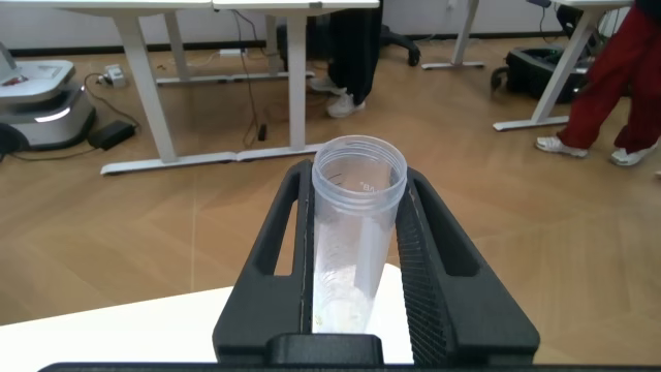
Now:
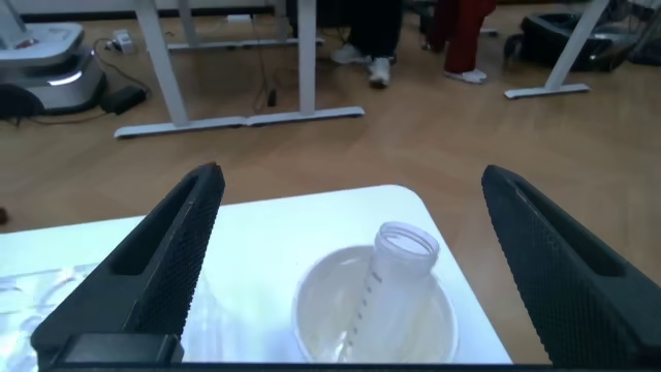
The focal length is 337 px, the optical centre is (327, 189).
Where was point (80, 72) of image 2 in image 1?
[68, 108]
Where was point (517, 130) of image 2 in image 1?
[507, 163]
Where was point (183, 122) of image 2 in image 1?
[171, 158]
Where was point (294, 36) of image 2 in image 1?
[285, 70]
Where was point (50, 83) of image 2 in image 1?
[37, 119]
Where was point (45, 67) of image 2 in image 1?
[33, 104]
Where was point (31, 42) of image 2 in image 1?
[19, 80]
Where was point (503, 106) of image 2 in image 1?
[492, 138]
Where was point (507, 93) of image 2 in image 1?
[495, 125]
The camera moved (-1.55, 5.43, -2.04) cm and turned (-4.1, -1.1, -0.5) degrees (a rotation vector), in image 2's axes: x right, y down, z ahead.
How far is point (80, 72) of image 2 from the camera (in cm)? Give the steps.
In image 1: (68, 108)
Lens distortion: small
With the camera's turn undone = (68, 108) rotated by (4.1, 1.1, 0.5) degrees = (74, 81)
Disparity in y = 81 − 72 = 9 px, too small to triangulate
Estimated depth ≈ 161.0 cm
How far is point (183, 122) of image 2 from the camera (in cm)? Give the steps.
In image 1: (171, 158)
Lens distortion: small
With the camera's turn undone = (171, 158) rotated by (4.1, 1.1, 0.5) degrees = (178, 133)
Disparity in y = 133 − 122 = 11 px
Pixels from centre = 133 − 189 = -56 px
Depth = (focal length × move down − pixels from centre × move ahead) ÷ disparity = (337 × 5.43 − (-56) × (-2.04)) ÷ 11 = (1829.91 − 114.24) ÷ 11 = 1715.67 ÷ 11 = 156.0 cm
